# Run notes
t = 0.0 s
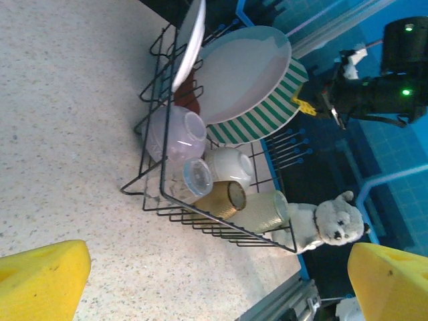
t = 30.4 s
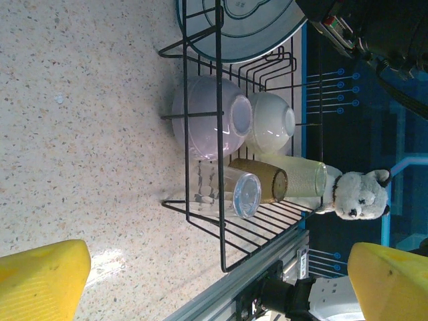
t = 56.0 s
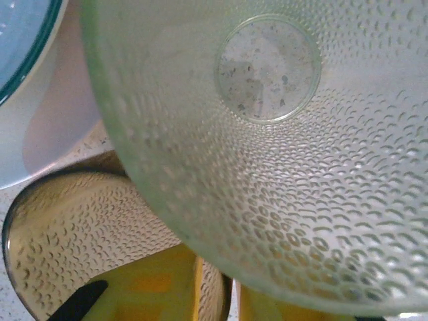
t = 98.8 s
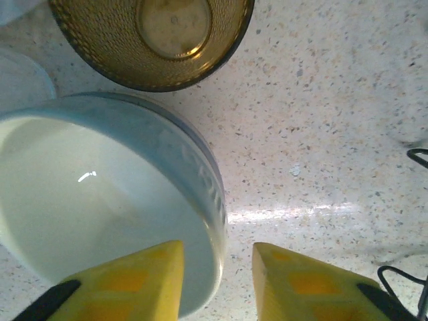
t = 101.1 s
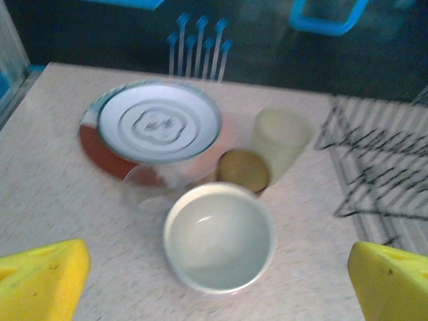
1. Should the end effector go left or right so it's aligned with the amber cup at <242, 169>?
right
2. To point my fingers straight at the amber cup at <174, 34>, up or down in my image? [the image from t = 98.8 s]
up
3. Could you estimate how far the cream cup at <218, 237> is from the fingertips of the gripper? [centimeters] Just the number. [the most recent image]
24
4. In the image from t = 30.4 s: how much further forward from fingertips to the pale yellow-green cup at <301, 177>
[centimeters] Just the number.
31
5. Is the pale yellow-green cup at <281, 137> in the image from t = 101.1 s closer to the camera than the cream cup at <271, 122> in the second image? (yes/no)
Yes.
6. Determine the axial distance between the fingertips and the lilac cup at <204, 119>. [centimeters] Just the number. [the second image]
21
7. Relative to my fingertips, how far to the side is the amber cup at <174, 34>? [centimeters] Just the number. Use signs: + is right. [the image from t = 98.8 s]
-3
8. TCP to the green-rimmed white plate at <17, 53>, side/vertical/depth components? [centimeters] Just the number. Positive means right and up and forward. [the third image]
(-8, 6, 4)
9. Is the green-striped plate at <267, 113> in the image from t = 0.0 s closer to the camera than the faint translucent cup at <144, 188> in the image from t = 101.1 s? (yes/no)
No.
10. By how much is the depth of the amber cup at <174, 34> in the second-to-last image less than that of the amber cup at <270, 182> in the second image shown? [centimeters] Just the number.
21
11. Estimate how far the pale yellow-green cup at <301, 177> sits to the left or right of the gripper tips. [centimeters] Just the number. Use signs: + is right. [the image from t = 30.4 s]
14
